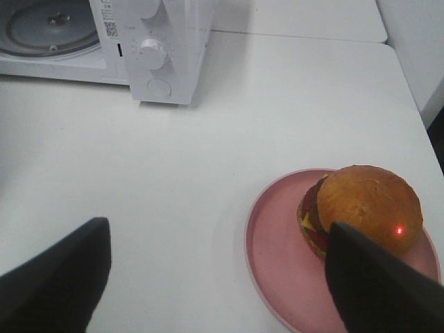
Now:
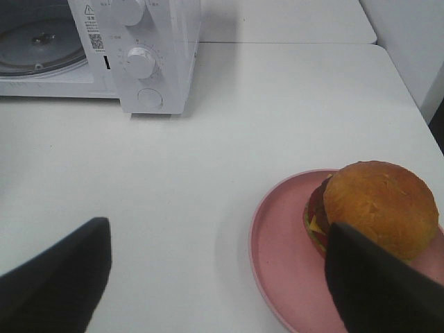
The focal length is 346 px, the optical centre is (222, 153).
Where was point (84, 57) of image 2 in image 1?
[98, 41]
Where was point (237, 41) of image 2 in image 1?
[248, 32]
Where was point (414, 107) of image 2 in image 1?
[415, 112]
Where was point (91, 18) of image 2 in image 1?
[108, 6]
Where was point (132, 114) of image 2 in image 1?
[141, 102]
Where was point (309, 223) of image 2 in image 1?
[302, 219]
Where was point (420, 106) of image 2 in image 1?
[421, 110]
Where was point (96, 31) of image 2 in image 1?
[112, 19]
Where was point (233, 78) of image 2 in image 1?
[241, 71]
